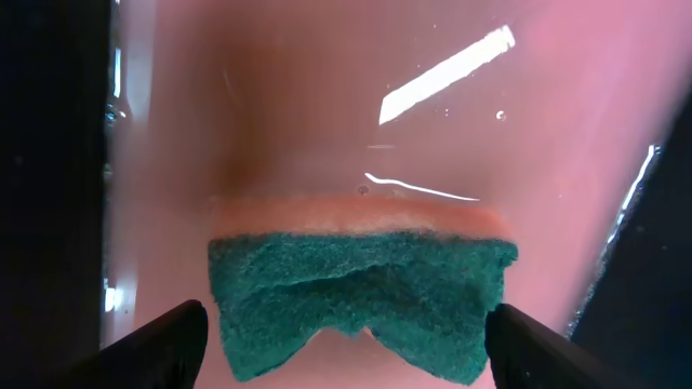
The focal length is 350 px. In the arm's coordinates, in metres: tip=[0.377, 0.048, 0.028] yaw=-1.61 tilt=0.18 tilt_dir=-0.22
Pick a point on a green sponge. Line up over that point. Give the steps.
Green sponge: at (362, 297)
Spot straight below the gripper: (343, 306)
Gap right in the image ≈ 0.006 m
Gap up in the image ≈ 0.002 m
Image right, in the arm's axes = (cos(yaw), sin(yaw)) = (cos(-1.61), sin(-1.61)) = (-0.039, -0.999)
Image up, in the arm's axes = (-sin(yaw), cos(yaw)) = (0.999, -0.039)
Move = gap right × image right + gap up × image up = 0.006 × (-0.039, -0.999) + 0.002 × (0.999, -0.039) = (0.002, -0.006) m
New position = tip + move = (0.377, 0.048) + (0.002, -0.006) = (0.379, 0.042) m
Length of the move = √(0.002² + (-0.006)²) = 0.006 m
Lined up already (within 0.02 m)? 0.006 < 0.02, so yes
